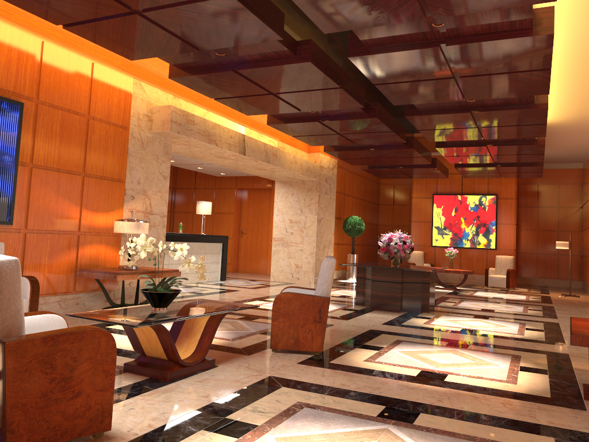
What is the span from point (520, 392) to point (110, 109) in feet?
20.5

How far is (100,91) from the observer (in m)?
7.20

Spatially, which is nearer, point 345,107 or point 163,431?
point 163,431

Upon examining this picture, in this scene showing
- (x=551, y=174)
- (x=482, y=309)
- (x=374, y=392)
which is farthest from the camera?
(x=551, y=174)

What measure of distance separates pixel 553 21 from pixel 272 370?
4317mm

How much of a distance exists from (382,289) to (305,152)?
5.85 m

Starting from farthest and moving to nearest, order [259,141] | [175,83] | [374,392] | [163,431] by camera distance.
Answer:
[259,141] → [175,83] → [374,392] → [163,431]

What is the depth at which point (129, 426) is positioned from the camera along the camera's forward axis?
2.94 metres

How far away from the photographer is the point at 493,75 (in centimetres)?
636

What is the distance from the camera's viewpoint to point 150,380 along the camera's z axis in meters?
3.88

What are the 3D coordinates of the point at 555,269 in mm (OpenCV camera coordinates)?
(8780, 2298, 17118)

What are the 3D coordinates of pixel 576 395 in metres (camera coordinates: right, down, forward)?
(2.24, 1.54, 4.05)

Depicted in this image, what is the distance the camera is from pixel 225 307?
451cm

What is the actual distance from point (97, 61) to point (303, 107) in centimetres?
318

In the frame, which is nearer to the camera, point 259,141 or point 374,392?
point 374,392

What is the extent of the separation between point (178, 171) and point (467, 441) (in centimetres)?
1536

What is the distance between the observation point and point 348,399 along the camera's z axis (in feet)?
12.0

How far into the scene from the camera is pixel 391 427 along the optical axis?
3.13 m

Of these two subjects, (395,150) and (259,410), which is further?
(395,150)

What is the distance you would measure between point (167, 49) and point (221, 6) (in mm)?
1448

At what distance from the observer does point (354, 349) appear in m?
5.40

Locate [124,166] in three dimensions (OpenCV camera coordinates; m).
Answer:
(-2.54, -0.51, 7.63)

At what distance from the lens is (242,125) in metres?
10.7
